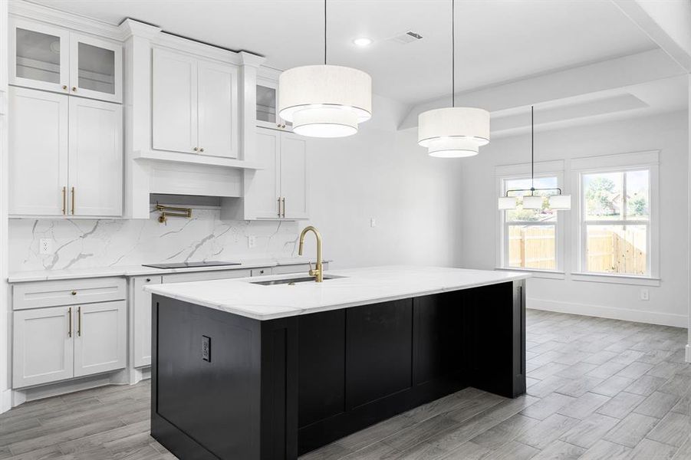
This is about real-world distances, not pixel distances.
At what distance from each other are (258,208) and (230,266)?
70cm

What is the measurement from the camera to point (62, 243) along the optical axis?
3789 millimetres

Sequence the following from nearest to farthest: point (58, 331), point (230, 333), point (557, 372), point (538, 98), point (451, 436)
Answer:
1. point (230, 333)
2. point (451, 436)
3. point (58, 331)
4. point (557, 372)
5. point (538, 98)

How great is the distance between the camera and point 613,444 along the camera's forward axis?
2.62 m

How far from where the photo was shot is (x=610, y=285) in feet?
20.5

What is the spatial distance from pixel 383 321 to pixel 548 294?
473 cm

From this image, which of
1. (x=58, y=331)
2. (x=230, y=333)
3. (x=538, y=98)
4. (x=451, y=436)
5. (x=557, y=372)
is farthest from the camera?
(x=538, y=98)

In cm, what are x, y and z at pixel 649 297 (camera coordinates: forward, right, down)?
(594, 371, 82)

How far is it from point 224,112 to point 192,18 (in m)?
0.83

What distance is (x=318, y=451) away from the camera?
8.34 ft

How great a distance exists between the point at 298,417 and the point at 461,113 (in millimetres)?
1921

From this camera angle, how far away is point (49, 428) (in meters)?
2.84

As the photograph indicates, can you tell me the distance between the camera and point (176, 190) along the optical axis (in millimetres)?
4055

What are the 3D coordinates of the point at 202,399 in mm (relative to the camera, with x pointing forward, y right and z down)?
(2338, -686, 813)

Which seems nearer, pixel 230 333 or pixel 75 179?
pixel 230 333

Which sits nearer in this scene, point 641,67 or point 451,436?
point 451,436

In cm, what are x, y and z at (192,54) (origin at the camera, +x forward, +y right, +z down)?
(410, -129, -148)

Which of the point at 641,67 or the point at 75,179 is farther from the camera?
the point at 641,67

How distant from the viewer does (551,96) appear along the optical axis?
5000 mm

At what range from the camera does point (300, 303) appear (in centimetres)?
214

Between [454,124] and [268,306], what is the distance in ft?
5.14

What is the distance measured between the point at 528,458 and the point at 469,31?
3.15 metres

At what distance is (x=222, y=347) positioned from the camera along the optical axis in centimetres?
221
